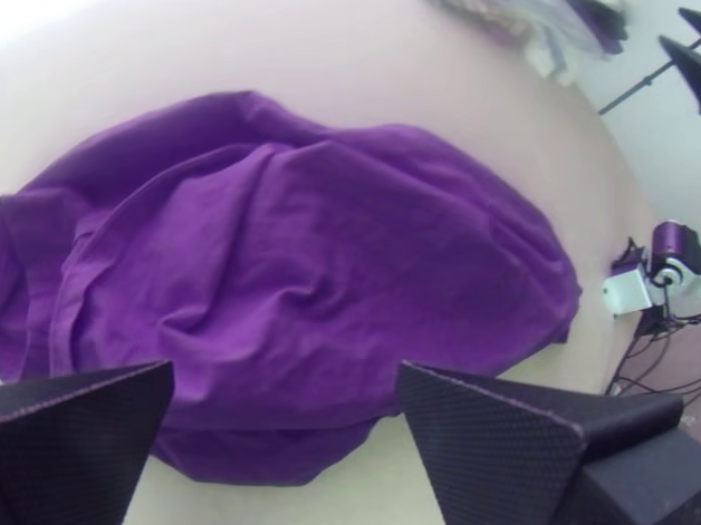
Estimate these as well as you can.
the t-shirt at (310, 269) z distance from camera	8.5 inches
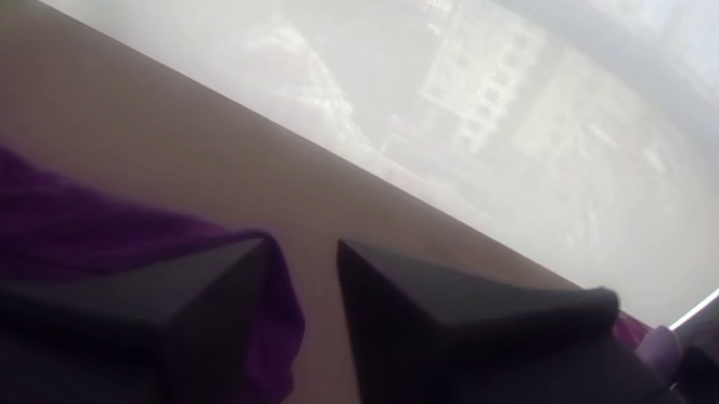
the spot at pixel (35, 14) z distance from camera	12.0 inches
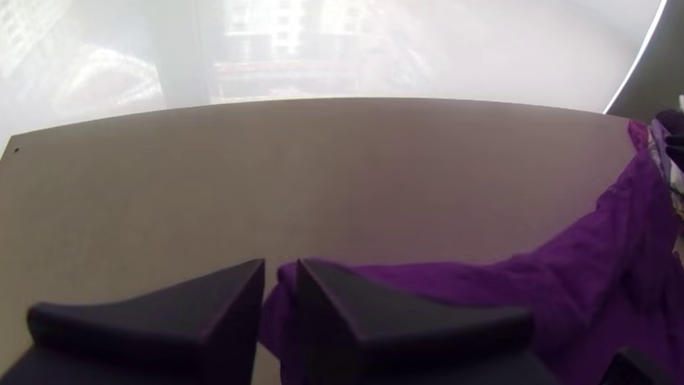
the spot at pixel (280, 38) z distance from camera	17.8 inches
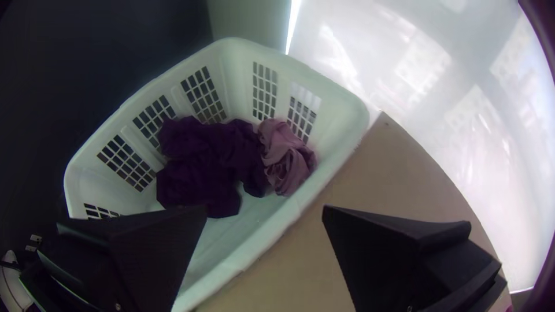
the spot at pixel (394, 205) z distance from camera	10.5 inches
